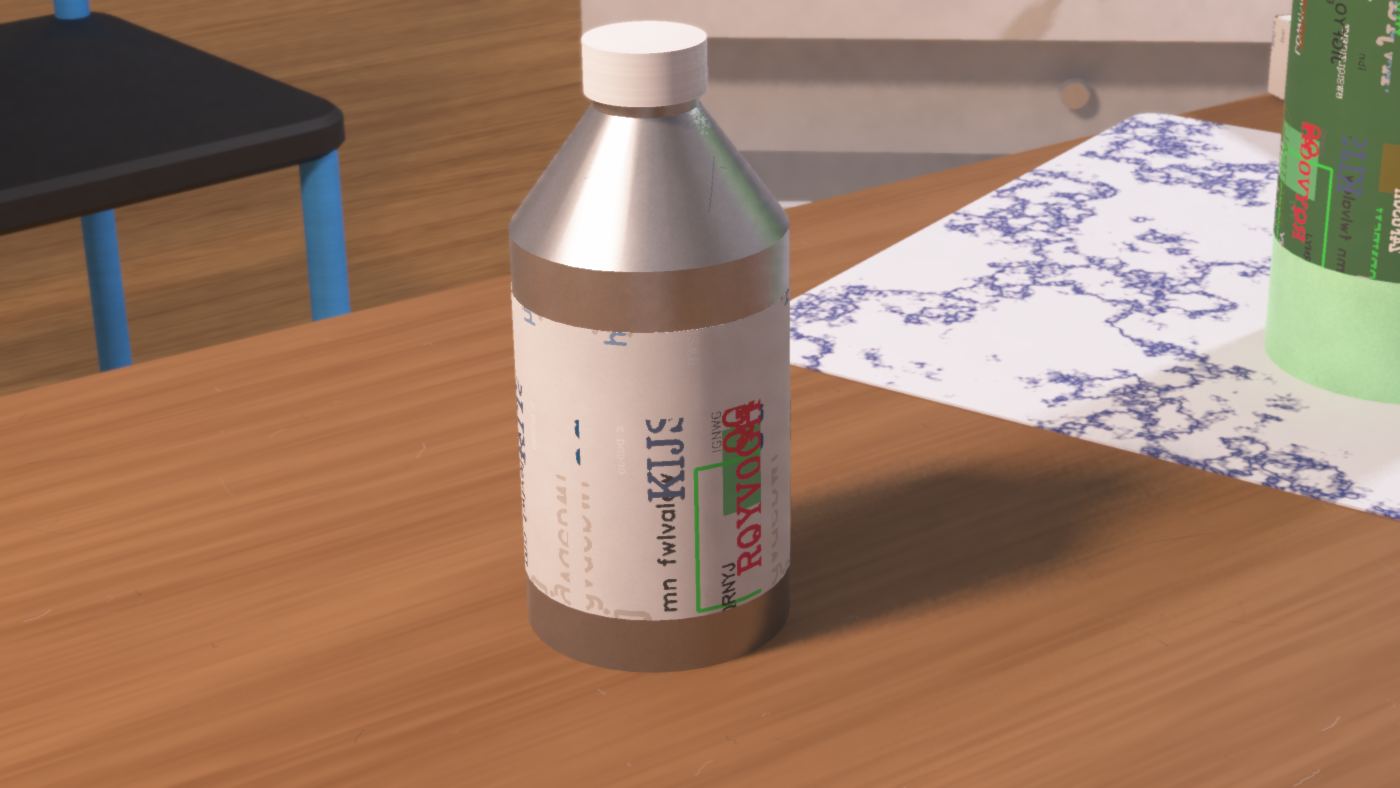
Q1. From the camera's viewpoint, is the bottle at pixel x=652, y=372 closer in than pixel x=1397, y=33? Return a boolean.
A1. True

Q2. Which of these is closer to the viewer: pixel x=1312, y=346 or pixel x=1106, y=99?
A2. Pixel x=1312, y=346

Q3. Which object lies further away from the lens, pixel x=565, y=274 or pixel x=910, y=109?
A3. Pixel x=910, y=109

Q4. Need to know if pixel x=547, y=394 is further from the camera than pixel x=809, y=514. Return a boolean.
A4. False

Q5. Give the 3D distance separating pixel x=809, y=514 and the bottle at pixel x=652, y=372. In cm, please.
A5. Roughly 12.8 centimeters

Q6. If you measured straight from pixel x=565, y=274 to pixel x=547, y=394 with a ruler, what would you get, in cm?
A6. Roughly 3.4 centimeters

